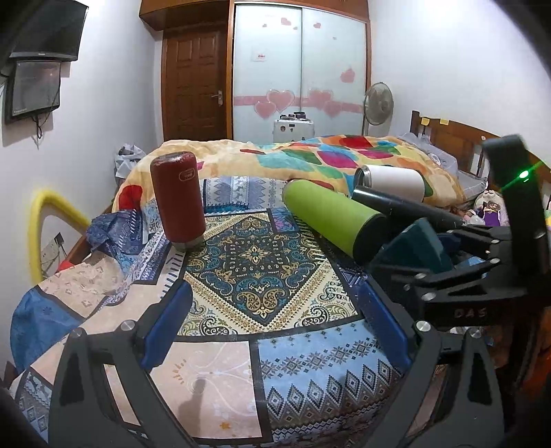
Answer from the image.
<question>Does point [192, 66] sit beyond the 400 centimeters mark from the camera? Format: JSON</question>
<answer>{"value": false}</answer>
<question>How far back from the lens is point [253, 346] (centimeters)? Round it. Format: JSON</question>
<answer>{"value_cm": 15}</answer>
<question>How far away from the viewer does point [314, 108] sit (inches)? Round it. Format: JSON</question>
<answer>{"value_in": 77}</answer>
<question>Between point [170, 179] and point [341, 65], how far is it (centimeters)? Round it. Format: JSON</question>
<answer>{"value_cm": 237}</answer>
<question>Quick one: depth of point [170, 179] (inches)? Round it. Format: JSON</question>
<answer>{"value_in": 8}</answer>
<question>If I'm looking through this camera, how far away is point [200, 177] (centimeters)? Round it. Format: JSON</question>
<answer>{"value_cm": 55}</answer>
